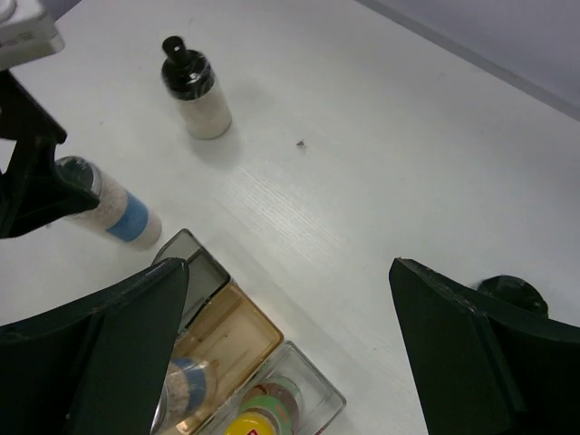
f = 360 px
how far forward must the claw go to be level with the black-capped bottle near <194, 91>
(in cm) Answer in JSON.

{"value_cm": 29.1}

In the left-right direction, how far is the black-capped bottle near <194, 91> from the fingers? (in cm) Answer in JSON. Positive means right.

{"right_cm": -10.8}

